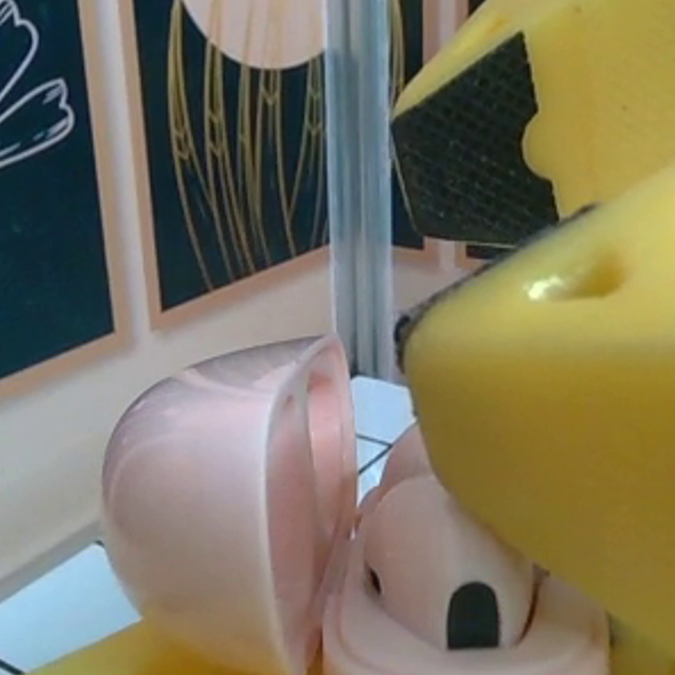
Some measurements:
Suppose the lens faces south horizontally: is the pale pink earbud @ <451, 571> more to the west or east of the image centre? West
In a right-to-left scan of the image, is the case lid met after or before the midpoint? After
